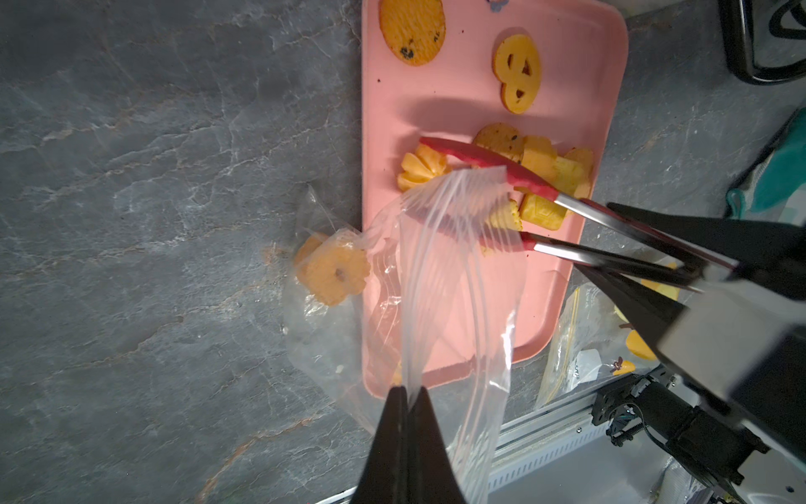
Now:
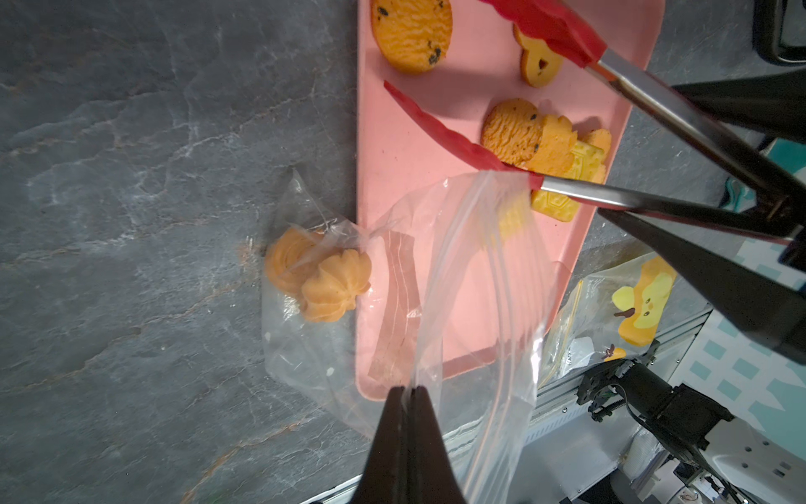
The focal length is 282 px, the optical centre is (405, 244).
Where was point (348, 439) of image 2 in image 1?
[357, 441]
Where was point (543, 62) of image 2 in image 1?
[520, 92]
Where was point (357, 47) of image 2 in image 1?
[361, 87]
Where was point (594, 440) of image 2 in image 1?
[618, 471]
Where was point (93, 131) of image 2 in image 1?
[163, 156]
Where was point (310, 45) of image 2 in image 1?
[325, 88]
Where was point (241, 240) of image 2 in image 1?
[266, 243]
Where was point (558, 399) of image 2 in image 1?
[571, 417]
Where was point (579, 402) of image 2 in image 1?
[595, 422]
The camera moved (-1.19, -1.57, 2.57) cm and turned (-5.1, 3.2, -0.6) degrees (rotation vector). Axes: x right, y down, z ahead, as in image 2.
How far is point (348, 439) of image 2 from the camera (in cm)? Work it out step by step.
Match in image 1: (357, 441)
Lens distortion: small, but non-square pixels can throw off triangulation
Depth by eye ≈ 26.4 cm
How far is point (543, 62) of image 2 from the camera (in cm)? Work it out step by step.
Match in image 1: (520, 92)
Lens distortion: small, but non-square pixels can throw off triangulation
Depth by eye ≈ 17.9 cm
